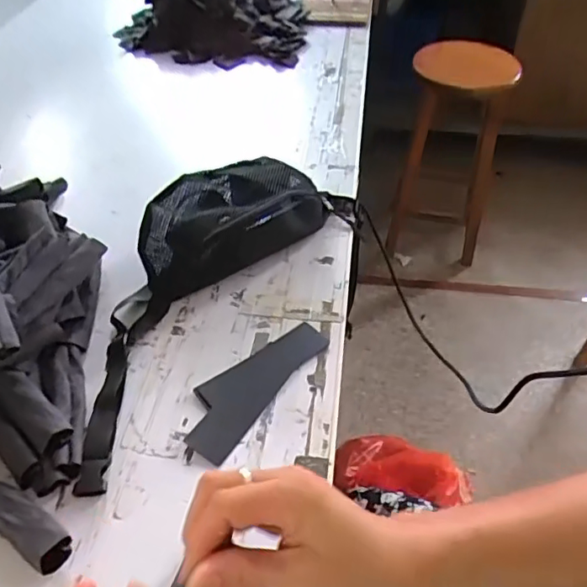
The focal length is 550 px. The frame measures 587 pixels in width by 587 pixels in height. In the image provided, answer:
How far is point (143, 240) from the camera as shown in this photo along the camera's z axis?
2.226ft

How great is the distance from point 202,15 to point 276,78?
204 millimetres

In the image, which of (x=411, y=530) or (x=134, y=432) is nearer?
(x=411, y=530)

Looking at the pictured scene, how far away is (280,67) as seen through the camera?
1.10 metres

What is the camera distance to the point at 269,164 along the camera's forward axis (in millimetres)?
732

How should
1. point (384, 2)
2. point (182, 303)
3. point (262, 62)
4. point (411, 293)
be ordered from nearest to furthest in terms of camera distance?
1. point (182, 303)
2. point (262, 62)
3. point (384, 2)
4. point (411, 293)

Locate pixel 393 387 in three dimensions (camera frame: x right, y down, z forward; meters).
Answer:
(0.283, 0.266, 1.549)

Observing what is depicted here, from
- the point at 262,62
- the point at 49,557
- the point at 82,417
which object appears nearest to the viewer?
the point at 49,557

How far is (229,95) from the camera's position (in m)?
1.17

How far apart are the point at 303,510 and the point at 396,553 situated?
2.31 inches

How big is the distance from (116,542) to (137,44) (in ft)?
3.33

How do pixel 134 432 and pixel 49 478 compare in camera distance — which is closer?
pixel 49 478

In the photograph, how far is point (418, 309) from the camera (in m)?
1.67

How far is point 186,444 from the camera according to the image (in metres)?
0.53

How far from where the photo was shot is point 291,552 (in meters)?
0.29

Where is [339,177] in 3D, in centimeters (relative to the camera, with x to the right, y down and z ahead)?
(7.2, -18.3, 85.6)

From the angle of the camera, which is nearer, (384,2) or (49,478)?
(49,478)

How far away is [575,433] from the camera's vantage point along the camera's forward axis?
1.44m

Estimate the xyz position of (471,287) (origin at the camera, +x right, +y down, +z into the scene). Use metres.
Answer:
(0.573, -0.020, 1.759)

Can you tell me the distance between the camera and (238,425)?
1.810 ft

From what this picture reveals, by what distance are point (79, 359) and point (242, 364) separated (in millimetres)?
181

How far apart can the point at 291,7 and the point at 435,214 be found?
0.81 metres

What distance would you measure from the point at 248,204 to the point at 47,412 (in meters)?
0.33
